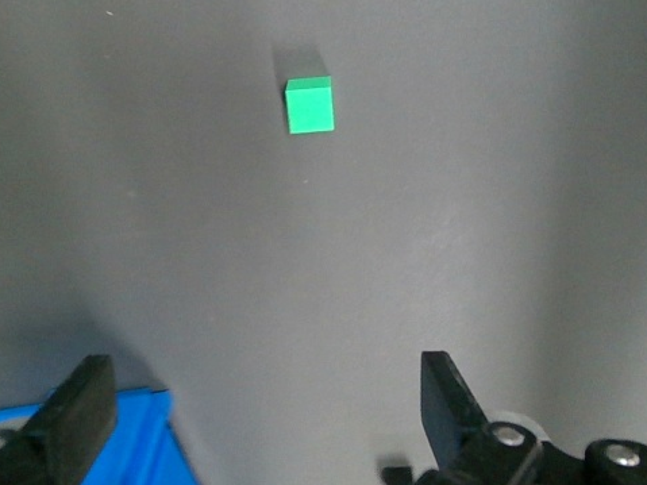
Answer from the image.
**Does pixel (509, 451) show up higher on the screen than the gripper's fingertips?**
no

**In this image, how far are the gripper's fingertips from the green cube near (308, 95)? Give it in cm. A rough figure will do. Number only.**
28

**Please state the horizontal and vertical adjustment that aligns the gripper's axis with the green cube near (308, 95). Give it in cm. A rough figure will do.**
right 1 and up 11

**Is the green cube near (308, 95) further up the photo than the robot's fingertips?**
yes

